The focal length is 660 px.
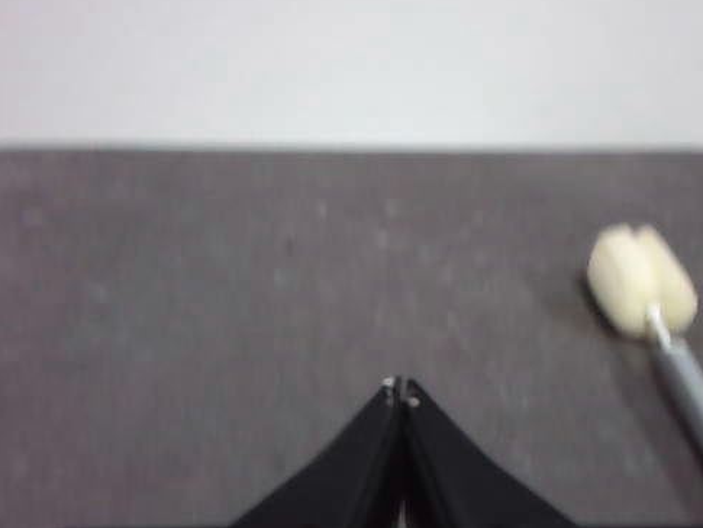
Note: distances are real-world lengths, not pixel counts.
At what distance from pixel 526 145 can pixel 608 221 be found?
21.2 centimetres

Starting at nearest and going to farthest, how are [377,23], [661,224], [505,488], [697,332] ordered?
[505,488]
[697,332]
[661,224]
[377,23]

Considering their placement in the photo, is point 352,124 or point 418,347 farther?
point 352,124

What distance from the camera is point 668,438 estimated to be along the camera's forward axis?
0.330 m

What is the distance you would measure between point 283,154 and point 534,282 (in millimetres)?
367

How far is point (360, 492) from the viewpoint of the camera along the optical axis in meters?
0.087

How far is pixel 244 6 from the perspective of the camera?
68.9 cm

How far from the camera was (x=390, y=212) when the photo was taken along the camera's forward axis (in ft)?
1.969

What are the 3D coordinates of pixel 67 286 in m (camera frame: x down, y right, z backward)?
(0.016, -0.194, -0.470)

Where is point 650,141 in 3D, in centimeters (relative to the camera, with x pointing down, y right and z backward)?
(-14.9, 36.2, -77.8)

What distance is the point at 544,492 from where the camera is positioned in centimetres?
29.7

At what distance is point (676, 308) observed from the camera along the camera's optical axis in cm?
38.7

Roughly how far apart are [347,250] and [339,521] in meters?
0.451

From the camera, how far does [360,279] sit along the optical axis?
0.485 metres

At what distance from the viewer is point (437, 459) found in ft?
0.310

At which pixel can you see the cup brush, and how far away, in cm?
(664, 343), 37.2 cm

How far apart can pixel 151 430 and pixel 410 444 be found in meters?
0.265

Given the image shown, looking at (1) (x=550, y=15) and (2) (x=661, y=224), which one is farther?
(1) (x=550, y=15)
